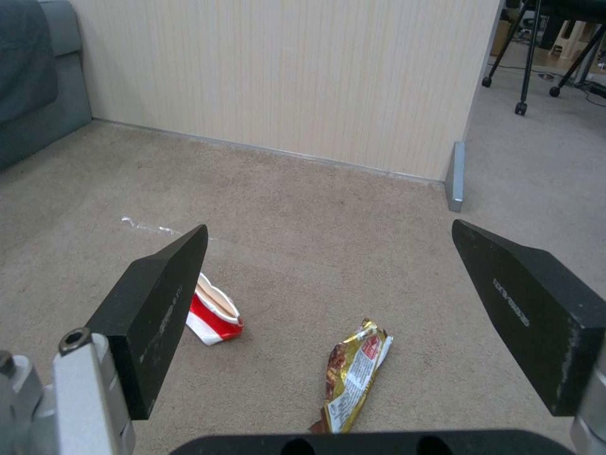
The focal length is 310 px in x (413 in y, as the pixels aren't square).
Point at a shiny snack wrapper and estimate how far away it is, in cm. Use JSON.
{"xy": [353, 375], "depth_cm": 47.0}
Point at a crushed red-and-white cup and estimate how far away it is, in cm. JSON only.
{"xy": [211, 311], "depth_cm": 47.7}
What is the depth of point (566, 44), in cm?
348.6
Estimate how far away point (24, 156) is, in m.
0.887
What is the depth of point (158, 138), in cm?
105.7
